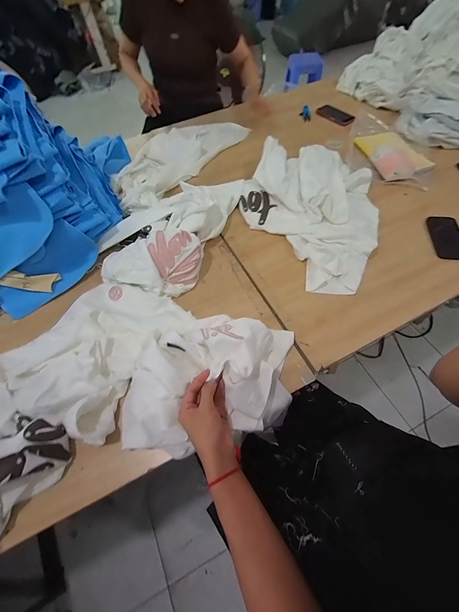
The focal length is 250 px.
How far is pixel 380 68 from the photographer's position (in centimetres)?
109.3

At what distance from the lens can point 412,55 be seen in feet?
3.465

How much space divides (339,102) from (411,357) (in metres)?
1.335

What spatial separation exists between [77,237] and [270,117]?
0.919 metres

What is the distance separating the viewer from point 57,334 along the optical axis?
571 mm

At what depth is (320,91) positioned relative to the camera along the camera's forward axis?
4.005 feet

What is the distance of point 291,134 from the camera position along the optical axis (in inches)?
41.73

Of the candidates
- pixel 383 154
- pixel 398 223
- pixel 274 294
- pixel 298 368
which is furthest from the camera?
pixel 383 154

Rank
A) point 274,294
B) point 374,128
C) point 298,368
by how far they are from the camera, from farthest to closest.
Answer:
point 374,128
point 274,294
point 298,368

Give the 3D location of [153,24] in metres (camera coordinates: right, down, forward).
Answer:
(-0.297, -1.097, 0.977)

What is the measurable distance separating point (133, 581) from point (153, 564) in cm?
8.6

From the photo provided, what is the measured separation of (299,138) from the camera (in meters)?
1.069

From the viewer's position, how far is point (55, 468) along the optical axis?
1.520 feet

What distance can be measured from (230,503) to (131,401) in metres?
0.258

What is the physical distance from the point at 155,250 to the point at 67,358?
313 mm

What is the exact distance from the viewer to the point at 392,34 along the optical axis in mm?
1156

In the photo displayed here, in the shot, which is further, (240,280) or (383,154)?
(383,154)

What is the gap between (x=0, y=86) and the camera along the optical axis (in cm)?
53.9

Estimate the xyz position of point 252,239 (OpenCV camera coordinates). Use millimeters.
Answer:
(70, -201, 754)

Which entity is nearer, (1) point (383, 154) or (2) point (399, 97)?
(1) point (383, 154)

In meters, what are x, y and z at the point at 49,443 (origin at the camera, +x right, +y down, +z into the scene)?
(-0.328, 0.252, 0.459)

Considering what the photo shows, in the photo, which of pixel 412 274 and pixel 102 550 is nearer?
pixel 412 274

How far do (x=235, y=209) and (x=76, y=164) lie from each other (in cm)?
45.4
